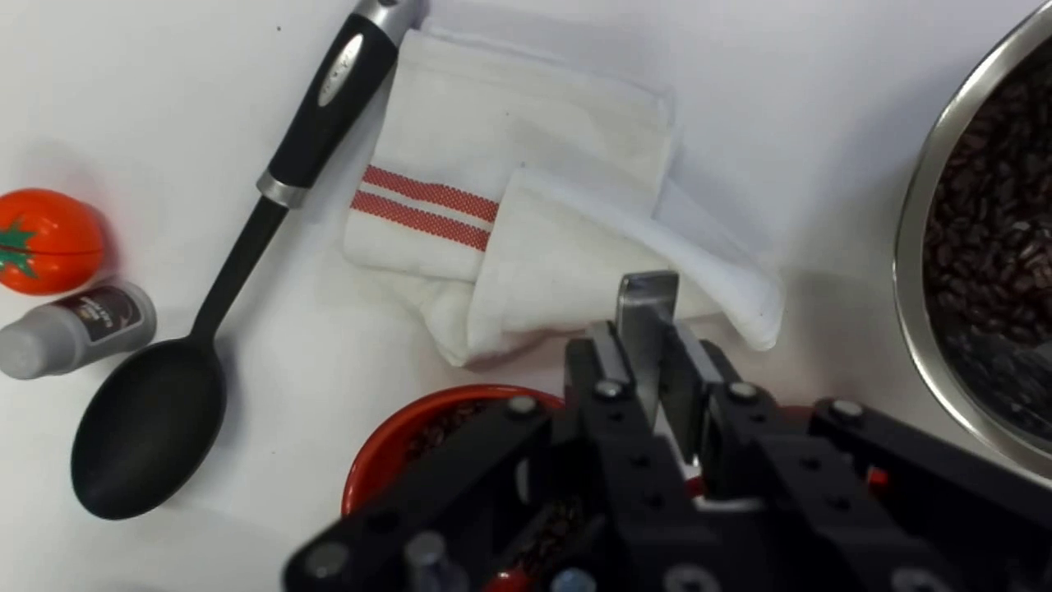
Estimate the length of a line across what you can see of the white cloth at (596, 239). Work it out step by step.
Actual size ≈ 19.6 cm
Opposite edges: (365, 177), (779, 288)
Apparent size = √((779 - 365)² + (288 - 177)²) = 429 px
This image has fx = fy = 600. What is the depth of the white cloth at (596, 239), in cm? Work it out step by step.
Depth = focal length × actual size / apparent size = 600 × 19.6 / 429 = 27.4 cm
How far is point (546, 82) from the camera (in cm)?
27.9
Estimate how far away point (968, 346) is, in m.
0.27
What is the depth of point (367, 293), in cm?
33.3
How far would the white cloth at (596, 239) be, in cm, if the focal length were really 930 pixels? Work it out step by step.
Depth = focal length × actual size / apparent size = 930 × 19.6 / 429 = 42.5 cm
